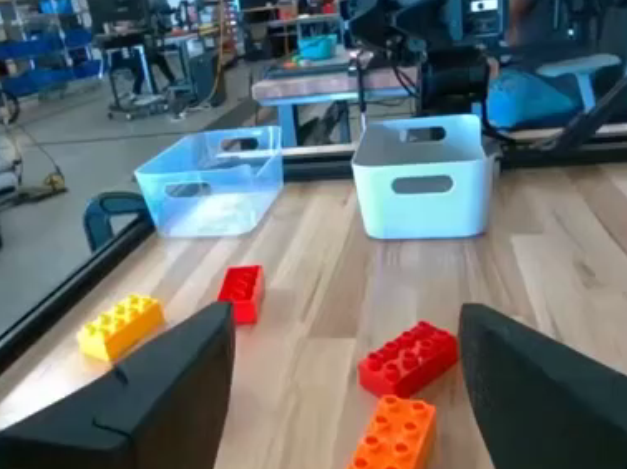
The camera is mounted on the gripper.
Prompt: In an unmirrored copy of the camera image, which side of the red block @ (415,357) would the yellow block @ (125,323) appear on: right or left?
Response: left

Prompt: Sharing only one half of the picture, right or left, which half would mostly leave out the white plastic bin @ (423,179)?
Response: left

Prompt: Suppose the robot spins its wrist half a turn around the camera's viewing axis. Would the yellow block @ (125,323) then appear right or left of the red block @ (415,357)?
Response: right

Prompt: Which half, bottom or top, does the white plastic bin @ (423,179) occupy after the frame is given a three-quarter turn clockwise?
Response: top

